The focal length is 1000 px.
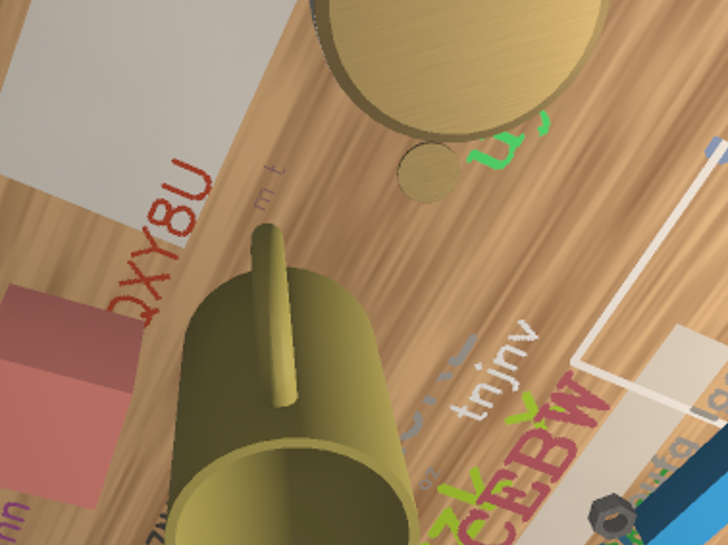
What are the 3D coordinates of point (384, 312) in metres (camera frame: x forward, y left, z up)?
(0.370, -0.007, -0.015)

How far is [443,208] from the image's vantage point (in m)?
0.355

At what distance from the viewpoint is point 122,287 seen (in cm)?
35.4

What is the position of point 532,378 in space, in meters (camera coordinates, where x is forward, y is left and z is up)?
(0.390, -0.064, -0.041)

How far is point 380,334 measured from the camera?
0.374 m

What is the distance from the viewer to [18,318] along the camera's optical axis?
33.0 centimetres

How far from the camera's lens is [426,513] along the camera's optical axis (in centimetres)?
41.3

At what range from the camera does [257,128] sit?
0.335 m

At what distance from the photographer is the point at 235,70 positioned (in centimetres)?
32.6

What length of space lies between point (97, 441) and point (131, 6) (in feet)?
0.458

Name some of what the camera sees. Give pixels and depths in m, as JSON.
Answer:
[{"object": "mug", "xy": [289, 503], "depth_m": 0.345}, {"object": "coin", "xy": [428, 172], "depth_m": 0.346}, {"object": "block", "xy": [49, 397], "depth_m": 0.314}, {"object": "nut", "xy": [617, 522], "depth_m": 0.421}]

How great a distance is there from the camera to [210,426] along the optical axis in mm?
279
